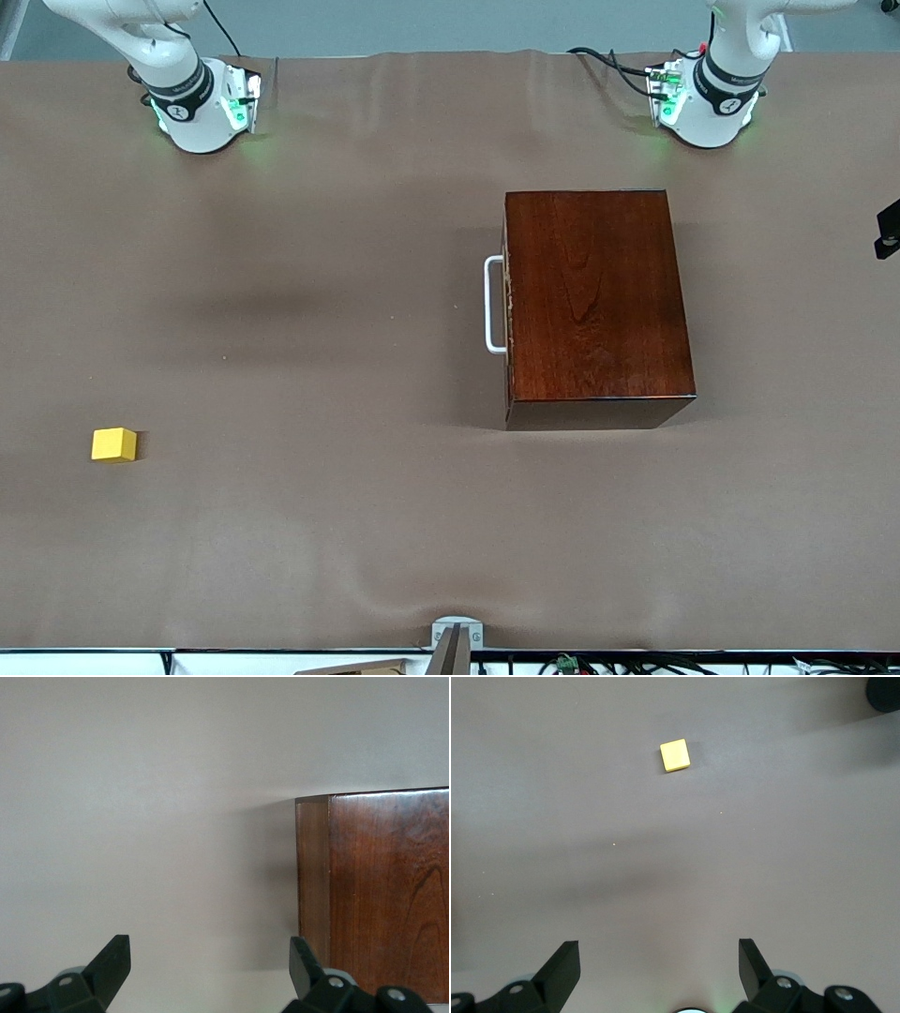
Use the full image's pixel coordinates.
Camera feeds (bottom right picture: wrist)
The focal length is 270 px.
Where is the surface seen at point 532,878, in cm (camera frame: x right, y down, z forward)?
(-33.2, 7.4, 62.1)

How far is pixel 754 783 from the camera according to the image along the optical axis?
57.6cm

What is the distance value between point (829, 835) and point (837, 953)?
0.29 m

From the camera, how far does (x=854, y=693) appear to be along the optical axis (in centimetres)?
53.8

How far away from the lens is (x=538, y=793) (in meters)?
0.58

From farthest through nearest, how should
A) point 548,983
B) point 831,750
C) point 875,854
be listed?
point 875,854 > point 831,750 > point 548,983

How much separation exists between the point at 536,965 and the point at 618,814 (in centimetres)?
43.4

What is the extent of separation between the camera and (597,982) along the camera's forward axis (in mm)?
674

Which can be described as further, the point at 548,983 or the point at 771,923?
the point at 771,923

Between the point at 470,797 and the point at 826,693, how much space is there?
77.7 centimetres

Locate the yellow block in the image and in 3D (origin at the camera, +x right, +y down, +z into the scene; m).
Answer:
[675, 755], at (-0.004, -0.176, 0.522)

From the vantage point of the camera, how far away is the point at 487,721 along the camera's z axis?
553 millimetres

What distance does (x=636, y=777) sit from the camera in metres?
0.57

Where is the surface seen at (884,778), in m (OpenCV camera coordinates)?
(0.439, -0.144, 0.570)

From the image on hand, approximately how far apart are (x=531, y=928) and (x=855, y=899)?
768 millimetres

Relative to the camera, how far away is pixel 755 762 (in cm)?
56.8

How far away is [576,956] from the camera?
14.4 centimetres

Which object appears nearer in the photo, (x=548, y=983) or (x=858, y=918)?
(x=548, y=983)
